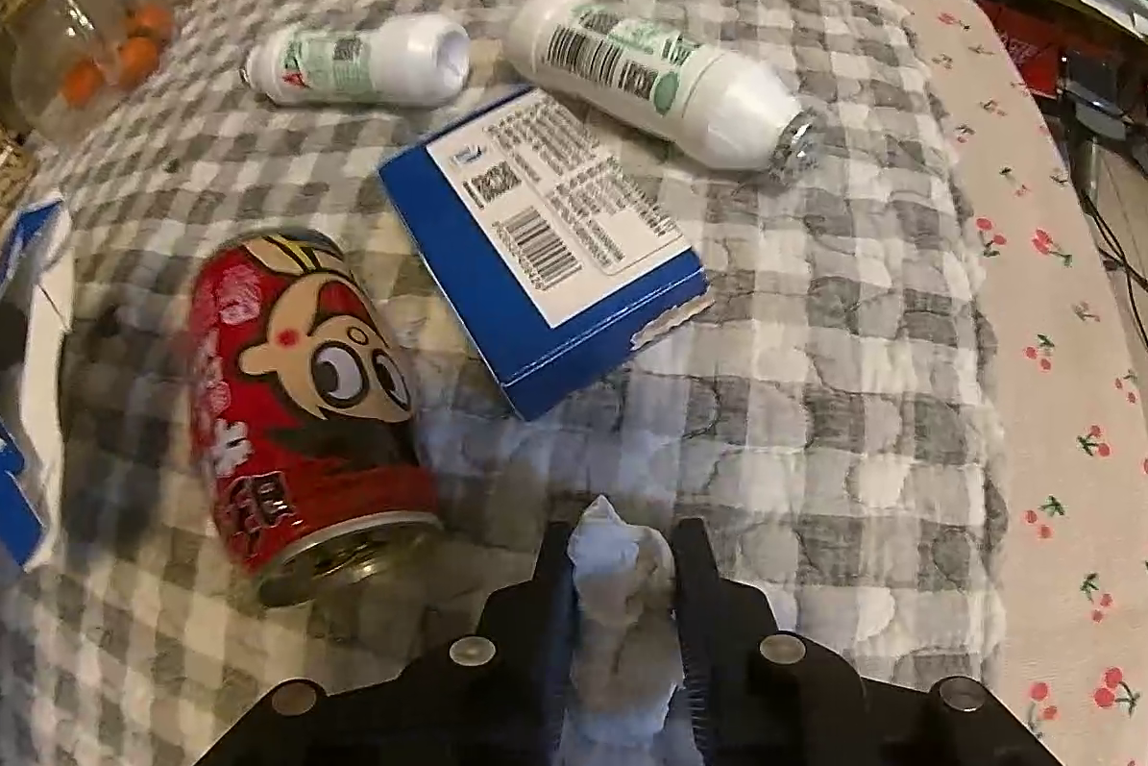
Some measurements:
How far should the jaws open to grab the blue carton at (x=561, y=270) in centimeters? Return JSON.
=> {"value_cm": 5.5}
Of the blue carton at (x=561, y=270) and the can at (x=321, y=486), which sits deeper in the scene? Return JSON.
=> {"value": "blue carton"}
